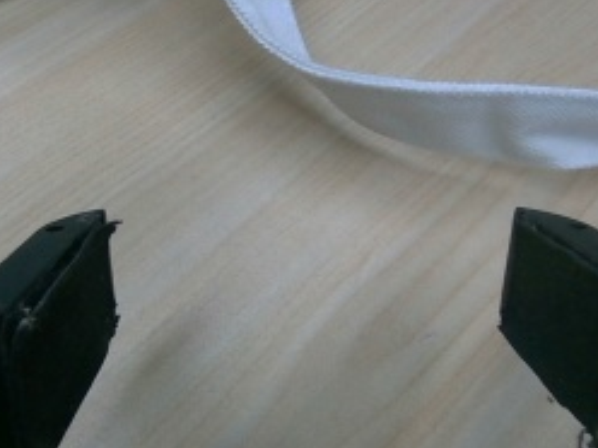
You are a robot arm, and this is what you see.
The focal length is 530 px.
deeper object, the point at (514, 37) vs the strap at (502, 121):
the point at (514, 37)
